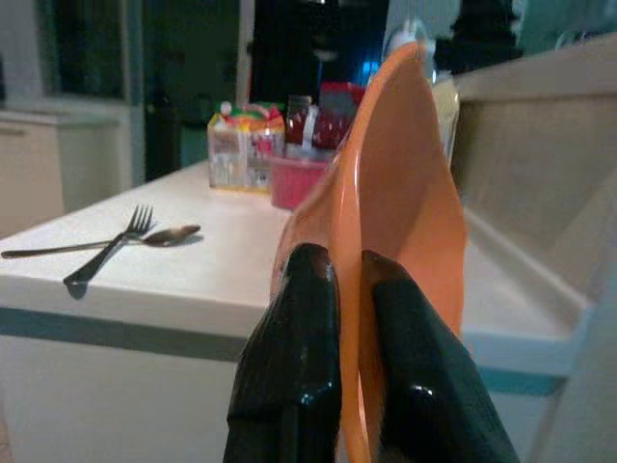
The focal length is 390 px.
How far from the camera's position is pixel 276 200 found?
2.135ft

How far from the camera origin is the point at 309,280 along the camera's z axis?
0.248 feet

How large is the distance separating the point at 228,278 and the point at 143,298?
0.075 m

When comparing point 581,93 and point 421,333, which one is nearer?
point 421,333

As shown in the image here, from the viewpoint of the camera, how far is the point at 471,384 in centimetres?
6.2

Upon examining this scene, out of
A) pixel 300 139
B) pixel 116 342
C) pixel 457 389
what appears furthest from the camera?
pixel 300 139

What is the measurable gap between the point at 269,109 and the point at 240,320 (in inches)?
20.92

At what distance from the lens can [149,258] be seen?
1.290ft

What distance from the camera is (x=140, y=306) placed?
13.08 inches

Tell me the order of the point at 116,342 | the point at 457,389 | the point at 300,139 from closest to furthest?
1. the point at 457,389
2. the point at 116,342
3. the point at 300,139

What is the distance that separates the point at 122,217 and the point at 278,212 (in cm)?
22.1

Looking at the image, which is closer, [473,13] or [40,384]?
[40,384]

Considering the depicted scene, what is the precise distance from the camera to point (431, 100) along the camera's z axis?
15.8 cm

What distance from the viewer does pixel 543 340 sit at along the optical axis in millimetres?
333

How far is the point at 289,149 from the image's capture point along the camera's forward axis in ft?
2.410

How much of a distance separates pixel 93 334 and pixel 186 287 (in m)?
0.091

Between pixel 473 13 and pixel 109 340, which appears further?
pixel 473 13

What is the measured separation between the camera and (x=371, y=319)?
0.076 m

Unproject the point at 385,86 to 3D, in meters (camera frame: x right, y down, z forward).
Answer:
(0.021, -0.042, 0.114)

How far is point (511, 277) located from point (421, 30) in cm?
62.4

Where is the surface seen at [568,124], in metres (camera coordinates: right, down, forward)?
(0.247, -0.102, 0.377)

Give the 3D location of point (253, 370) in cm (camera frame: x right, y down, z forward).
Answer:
(-0.9, 2.3, 6.4)

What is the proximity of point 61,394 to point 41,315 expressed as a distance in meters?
0.087
